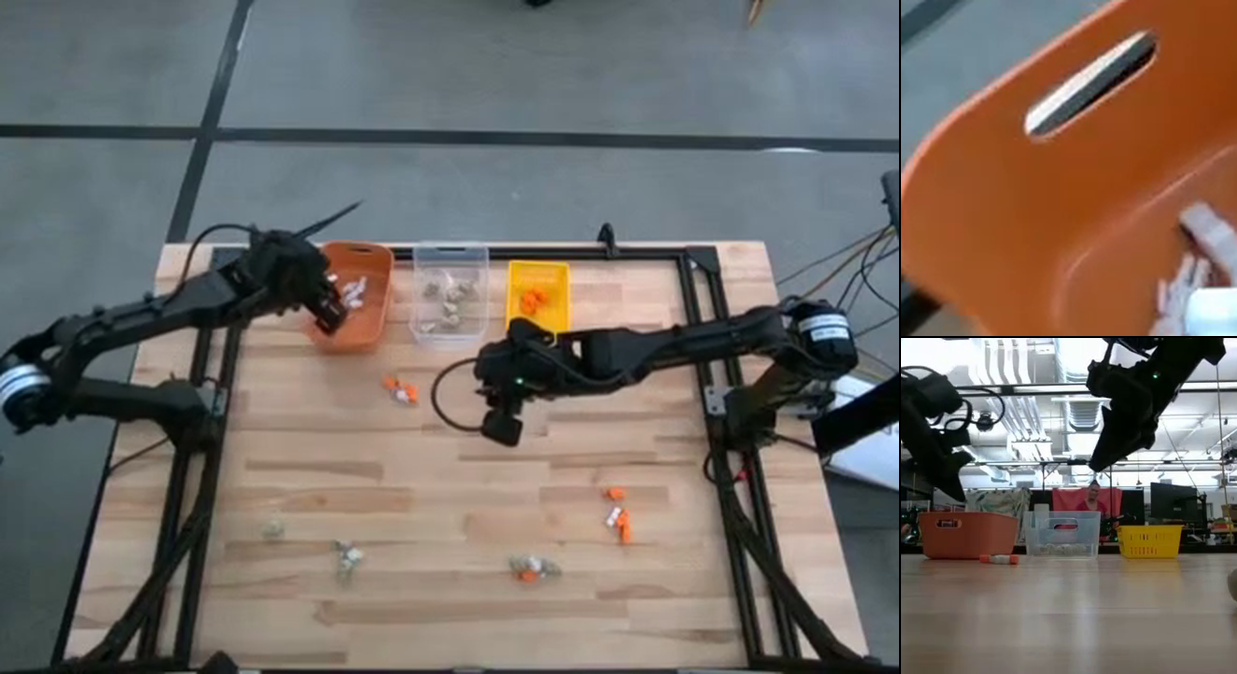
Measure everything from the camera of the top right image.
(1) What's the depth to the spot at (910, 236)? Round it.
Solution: 18 centimetres
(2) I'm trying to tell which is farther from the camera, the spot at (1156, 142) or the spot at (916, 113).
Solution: the spot at (916, 113)
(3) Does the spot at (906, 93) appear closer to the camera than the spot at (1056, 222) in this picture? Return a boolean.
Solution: false
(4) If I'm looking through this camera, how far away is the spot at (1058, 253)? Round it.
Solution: 24 centimetres
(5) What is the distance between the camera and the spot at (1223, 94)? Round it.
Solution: 23 centimetres
